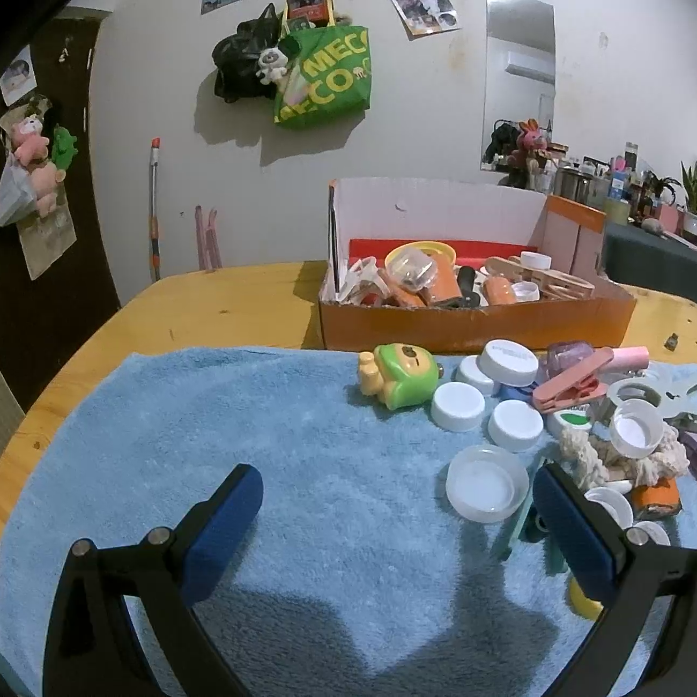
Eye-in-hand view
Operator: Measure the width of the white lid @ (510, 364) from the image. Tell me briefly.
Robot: The true width of the white lid @ (510, 364) is 3.7 cm.
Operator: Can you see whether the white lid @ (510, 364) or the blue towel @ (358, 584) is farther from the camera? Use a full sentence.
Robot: Of the white lid @ (510, 364) and the blue towel @ (358, 584), the camera is farther from the white lid.
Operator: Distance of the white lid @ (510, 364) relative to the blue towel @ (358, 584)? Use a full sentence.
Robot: The vector from the blue towel @ (358, 584) to the white lid @ (510, 364) has a length of 15.0 cm.
